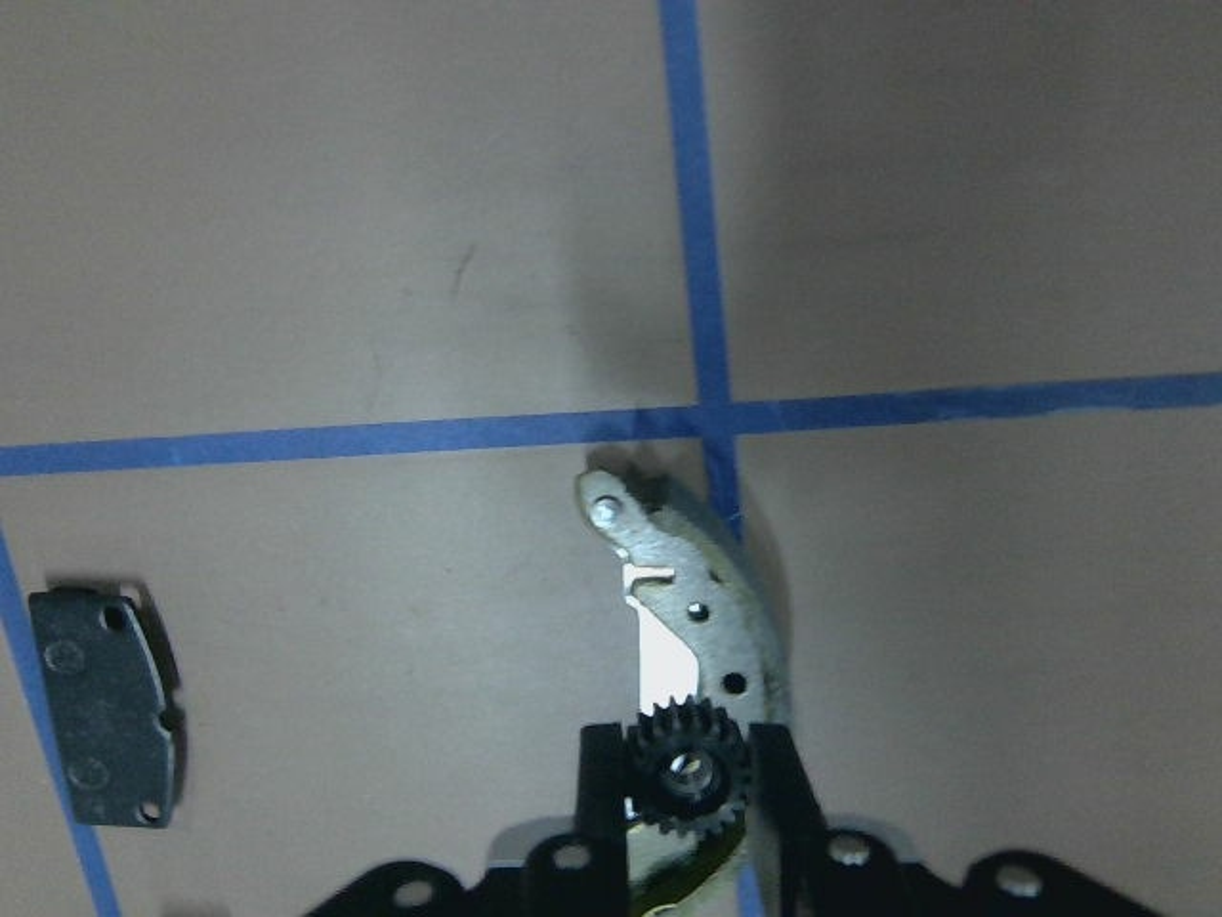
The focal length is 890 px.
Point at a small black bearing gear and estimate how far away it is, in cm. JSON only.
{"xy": [690, 759], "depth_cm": 15.6}
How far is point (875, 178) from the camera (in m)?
0.245
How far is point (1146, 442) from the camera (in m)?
0.261
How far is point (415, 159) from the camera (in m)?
0.250
